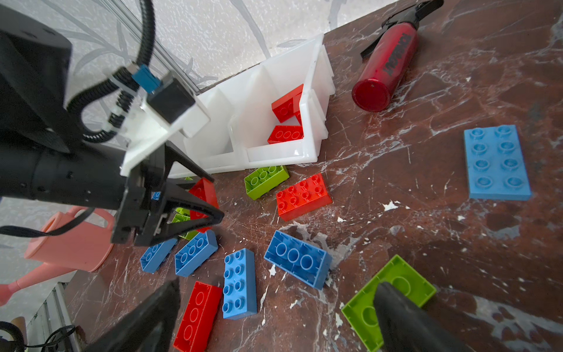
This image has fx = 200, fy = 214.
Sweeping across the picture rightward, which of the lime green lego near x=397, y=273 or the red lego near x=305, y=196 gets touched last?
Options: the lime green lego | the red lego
the lime green lego
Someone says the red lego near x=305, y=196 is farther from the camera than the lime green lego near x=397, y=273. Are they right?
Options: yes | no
yes
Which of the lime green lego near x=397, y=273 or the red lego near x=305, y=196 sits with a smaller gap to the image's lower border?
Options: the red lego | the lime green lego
the lime green lego
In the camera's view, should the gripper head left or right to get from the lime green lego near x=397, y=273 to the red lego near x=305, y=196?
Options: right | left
left
